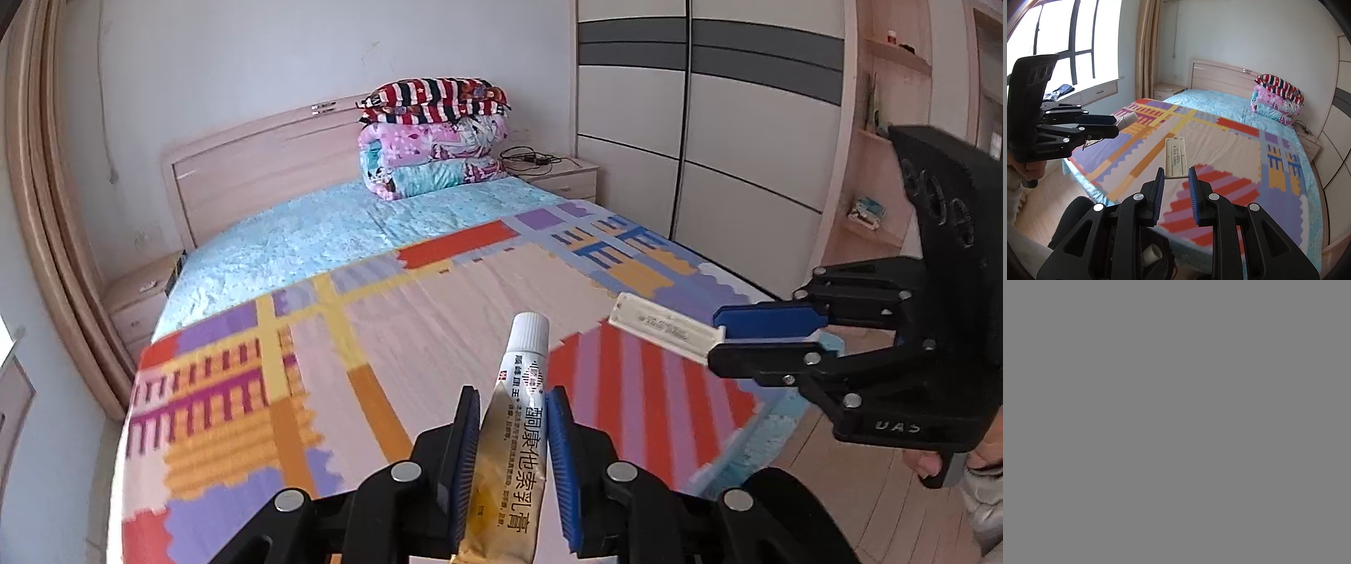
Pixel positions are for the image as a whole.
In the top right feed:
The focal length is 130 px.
From where the picture was taken, the bed located at (1222, 137) is about 0.425m away.
The depth of point (1264, 206) is 0.226m.
Taking depth into account, the bed located at (1222, 137) and point (1072, 135) are 0.411m apart.
The Euclidean distance from point (1196, 138) to point (1116, 50) measures 1.705m.
